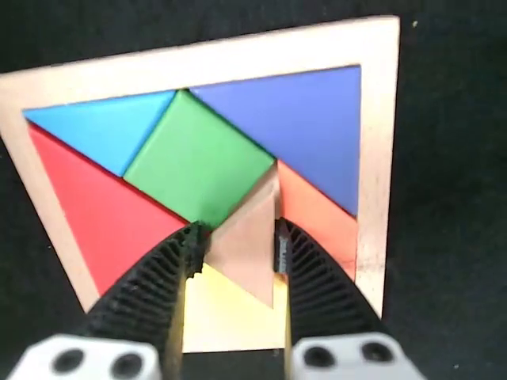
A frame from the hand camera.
Going straight from the green square @ column 199, row 166 to the pale triangle @ column 246, row 253 covers 36 mm.
Looking through the camera, the pale triangle @ column 246, row 253 is about 130 mm away.
In reality, the green square is 39 mm wide.
The real-world distance between the tray @ column 379, row 158 and the light-blue triangle @ column 104, row 131 is approximately 95 mm.
The camera is separated from the light-blue triangle @ column 104, row 131 by 122 mm.
